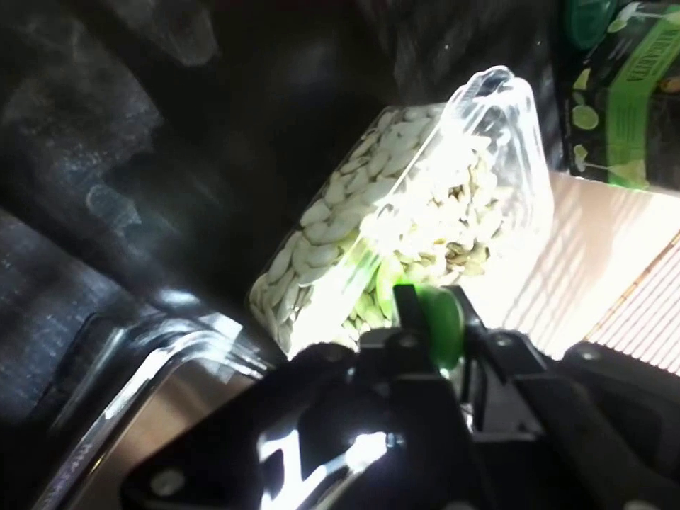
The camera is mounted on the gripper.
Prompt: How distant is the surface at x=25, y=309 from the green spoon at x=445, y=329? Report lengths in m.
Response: Around 0.147 meters.

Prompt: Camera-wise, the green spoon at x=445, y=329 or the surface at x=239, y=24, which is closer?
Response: The green spoon at x=445, y=329.

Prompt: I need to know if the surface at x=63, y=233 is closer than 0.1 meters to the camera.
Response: No.

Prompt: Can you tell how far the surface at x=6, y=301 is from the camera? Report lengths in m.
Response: Around 0.179 meters.

